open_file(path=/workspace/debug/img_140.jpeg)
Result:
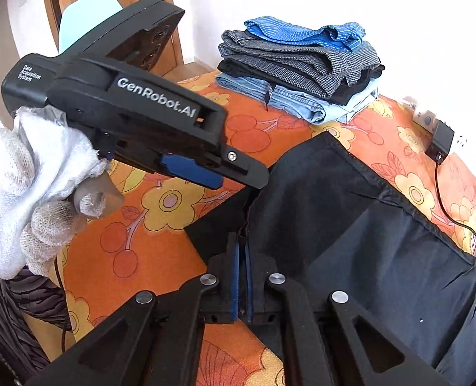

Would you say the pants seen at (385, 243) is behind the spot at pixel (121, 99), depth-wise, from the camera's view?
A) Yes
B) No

A) Yes

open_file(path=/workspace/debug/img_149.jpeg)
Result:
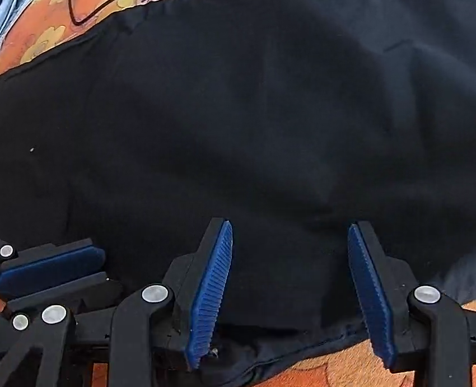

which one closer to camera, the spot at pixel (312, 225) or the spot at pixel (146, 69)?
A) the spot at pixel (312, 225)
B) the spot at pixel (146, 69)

A) the spot at pixel (312, 225)

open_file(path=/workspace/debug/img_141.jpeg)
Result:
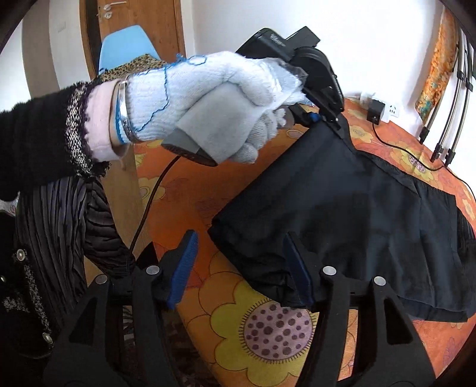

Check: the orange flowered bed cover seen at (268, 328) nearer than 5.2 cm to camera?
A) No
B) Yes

A) No

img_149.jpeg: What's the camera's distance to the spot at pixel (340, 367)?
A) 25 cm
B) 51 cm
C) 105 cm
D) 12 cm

D) 12 cm

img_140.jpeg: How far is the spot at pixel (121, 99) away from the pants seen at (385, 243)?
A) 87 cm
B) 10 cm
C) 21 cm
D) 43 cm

C) 21 cm

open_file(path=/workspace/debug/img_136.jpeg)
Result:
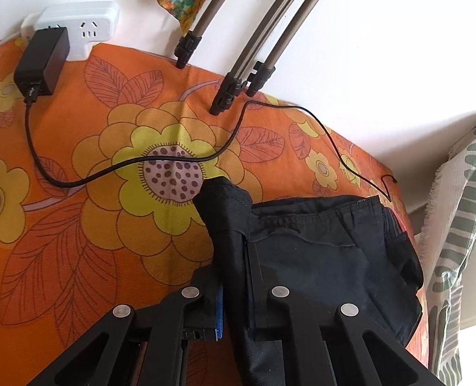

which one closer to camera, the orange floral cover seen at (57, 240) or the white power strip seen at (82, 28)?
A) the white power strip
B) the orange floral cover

B) the orange floral cover

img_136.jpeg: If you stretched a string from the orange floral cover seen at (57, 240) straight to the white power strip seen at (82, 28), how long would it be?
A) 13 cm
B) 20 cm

B) 20 cm

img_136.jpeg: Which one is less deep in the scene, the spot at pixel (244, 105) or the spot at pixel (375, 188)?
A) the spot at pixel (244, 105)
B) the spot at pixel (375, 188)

A) the spot at pixel (244, 105)

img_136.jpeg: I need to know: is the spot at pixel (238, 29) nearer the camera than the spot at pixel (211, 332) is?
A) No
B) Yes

A) No

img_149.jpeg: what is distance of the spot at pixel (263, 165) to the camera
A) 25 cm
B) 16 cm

B) 16 cm

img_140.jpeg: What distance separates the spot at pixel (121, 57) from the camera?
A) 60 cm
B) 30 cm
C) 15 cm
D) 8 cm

D) 8 cm

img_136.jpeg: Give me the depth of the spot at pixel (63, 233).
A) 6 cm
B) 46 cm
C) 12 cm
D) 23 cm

C) 12 cm

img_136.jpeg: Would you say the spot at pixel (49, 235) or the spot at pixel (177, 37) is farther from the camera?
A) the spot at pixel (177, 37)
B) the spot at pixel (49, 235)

A) the spot at pixel (177, 37)

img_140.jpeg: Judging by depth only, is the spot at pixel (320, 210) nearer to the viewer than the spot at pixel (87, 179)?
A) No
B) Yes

A) No

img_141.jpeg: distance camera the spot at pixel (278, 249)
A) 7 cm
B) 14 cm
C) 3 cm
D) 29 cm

B) 14 cm

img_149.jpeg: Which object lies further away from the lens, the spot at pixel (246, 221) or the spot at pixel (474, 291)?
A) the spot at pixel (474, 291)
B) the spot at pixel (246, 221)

B) the spot at pixel (246, 221)

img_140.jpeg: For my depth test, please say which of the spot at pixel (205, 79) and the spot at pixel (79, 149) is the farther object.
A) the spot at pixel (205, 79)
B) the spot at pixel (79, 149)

A) the spot at pixel (205, 79)

